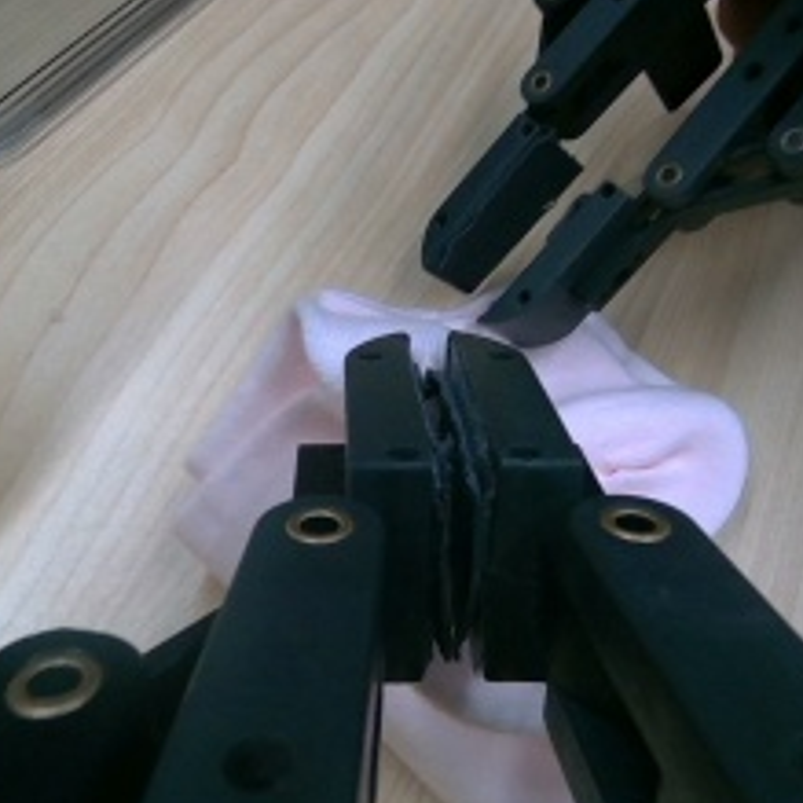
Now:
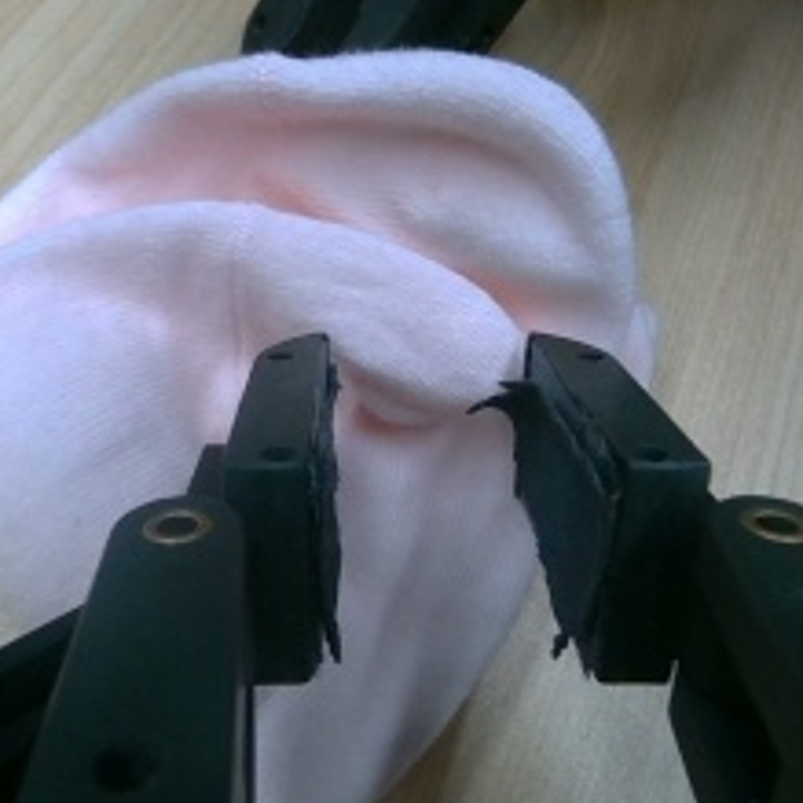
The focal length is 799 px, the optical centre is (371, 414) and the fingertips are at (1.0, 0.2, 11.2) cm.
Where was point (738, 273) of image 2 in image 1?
[802, 416]
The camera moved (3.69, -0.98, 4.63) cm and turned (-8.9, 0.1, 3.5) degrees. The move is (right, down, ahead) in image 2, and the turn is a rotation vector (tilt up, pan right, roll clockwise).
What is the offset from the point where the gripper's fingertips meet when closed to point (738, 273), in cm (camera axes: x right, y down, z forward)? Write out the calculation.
In image 1: (802, 416)
Lens distortion: small
With the camera's turn undone = (802, 416) rotated by (8.9, -0.1, -3.5) degrees = (802, 264)
Parallax in x = 802 − 738 = 64 px
Pixels from centre = 802 − 371 = 431 px
Depth = (focal length × move right − pixels from centre × move ahead) ÷ parallax = (799 × 3.69 − 431 × 4.63) ÷ 64 = (2948.31 − 1995.53) ÷ 64 = 952.78 ÷ 64 = 14.9 cm
Right of the camera = (x − centre x) × depth ÷ focal length = (738 − 371) × 14.9 ÷ 799 = 6.8 cm
Down from the camera = (y − centre y) × depth ÷ focal length = (273 − 414) × 14.9 ÷ 799 = -2.6 cm
From the fingertips = (right, down, depth) − fingertips = (6.8, -2.6, 14.9) − (1.0, 0.2, 11.2) = (5.8, -2.8, 3.7) cm
Between the fingers? no
